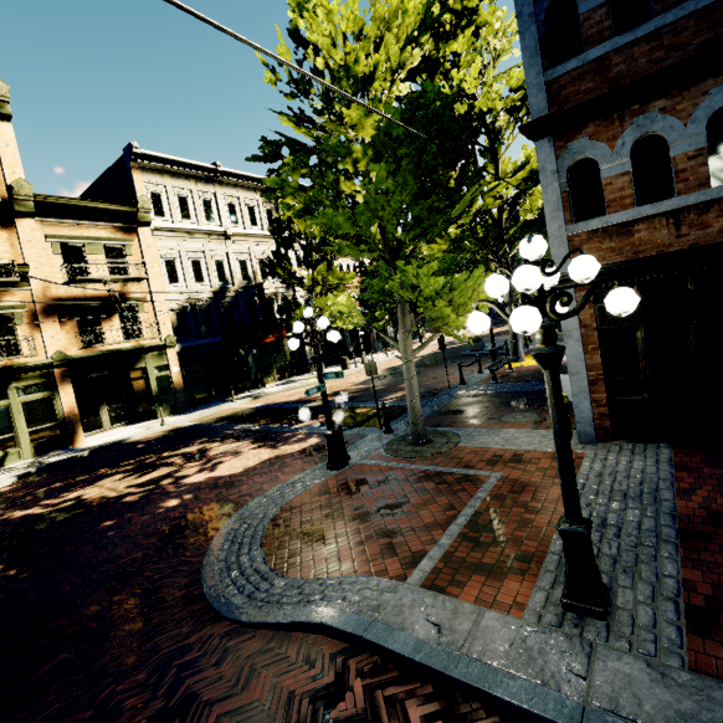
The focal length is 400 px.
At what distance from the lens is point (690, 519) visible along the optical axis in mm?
5205

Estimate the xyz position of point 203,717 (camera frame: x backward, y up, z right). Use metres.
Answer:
(-3.77, -3.30, -1.47)

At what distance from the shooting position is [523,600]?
434cm

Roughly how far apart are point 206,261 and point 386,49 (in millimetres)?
19412

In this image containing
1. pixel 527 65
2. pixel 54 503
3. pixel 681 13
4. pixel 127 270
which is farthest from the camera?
pixel 127 270

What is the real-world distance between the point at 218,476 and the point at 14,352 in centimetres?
1112

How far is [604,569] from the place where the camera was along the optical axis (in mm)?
4557

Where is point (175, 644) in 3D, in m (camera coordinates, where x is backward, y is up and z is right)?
(-4.77, -3.34, -2.20)

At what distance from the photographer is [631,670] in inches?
133

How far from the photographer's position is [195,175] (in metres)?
23.5

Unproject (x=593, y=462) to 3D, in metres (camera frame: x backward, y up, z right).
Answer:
(-7.16, -1.77, 4.08)

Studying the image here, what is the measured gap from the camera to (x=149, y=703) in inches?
158

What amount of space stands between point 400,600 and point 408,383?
543 cm

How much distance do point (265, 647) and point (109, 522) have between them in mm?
6194

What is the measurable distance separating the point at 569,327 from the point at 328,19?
24.3 feet

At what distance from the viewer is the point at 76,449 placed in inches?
661

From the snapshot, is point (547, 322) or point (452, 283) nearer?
point (547, 322)

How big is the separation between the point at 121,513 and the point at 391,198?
9219mm

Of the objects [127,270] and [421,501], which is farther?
[127,270]

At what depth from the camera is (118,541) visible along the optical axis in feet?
25.5

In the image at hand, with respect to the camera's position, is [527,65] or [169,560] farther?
[527,65]

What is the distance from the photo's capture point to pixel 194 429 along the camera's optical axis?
17104 millimetres

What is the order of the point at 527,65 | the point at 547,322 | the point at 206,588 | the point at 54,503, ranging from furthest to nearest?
the point at 54,503 → the point at 527,65 → the point at 206,588 → the point at 547,322
